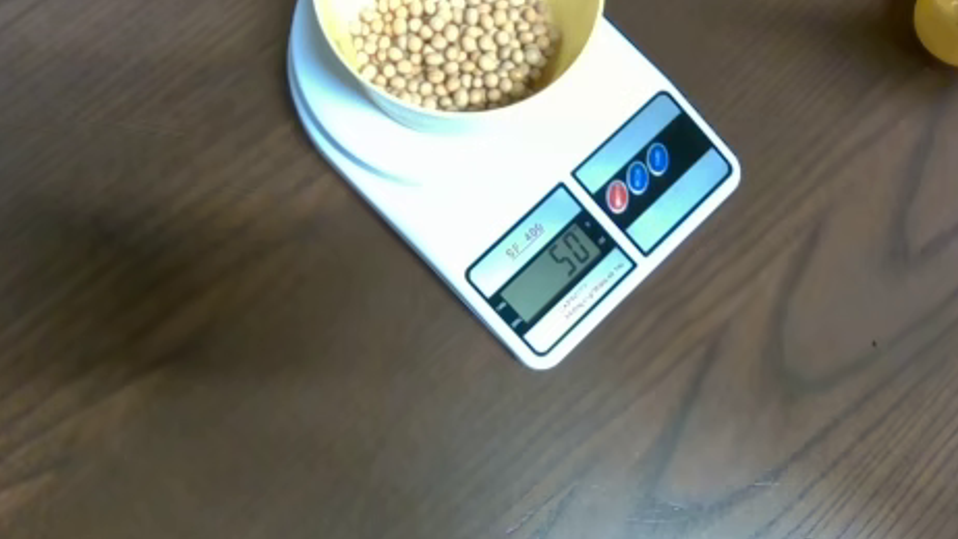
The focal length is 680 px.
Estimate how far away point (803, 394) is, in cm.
34.4
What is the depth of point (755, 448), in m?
0.34
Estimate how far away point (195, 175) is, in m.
0.34
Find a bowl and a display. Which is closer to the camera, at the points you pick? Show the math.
Bowl: pixel (430, 123), depth ≈ 28.1 cm
Display: pixel (569, 256), depth ≈ 32.8 cm
Comparison: 28.1 < 32.8
Closer to the camera: bowl
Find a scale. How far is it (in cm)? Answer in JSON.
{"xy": [546, 208], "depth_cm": 32.7}
